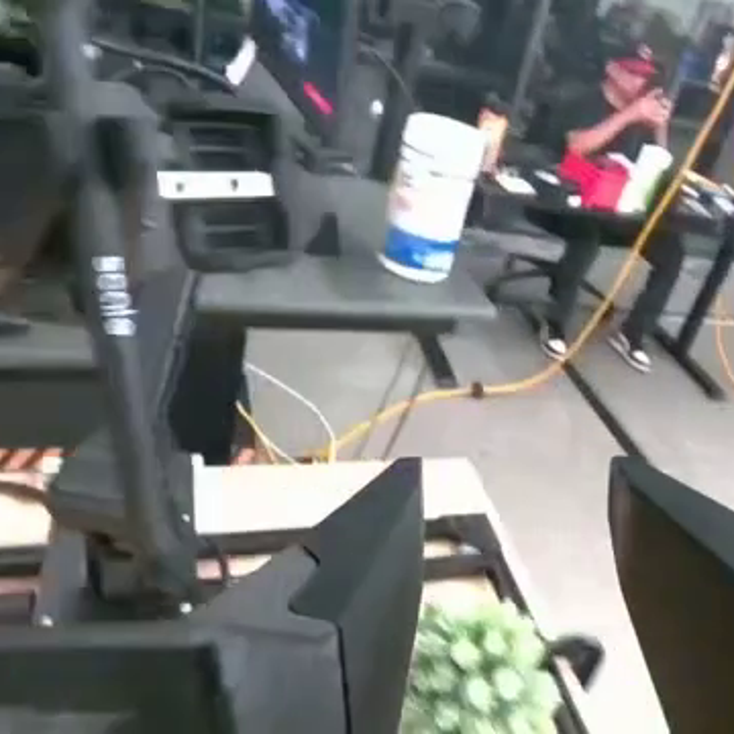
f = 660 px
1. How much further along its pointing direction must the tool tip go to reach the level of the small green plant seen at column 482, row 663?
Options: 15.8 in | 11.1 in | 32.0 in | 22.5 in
11.1 in
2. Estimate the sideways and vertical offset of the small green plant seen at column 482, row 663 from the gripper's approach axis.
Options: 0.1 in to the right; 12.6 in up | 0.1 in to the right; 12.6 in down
0.1 in to the right; 12.6 in down
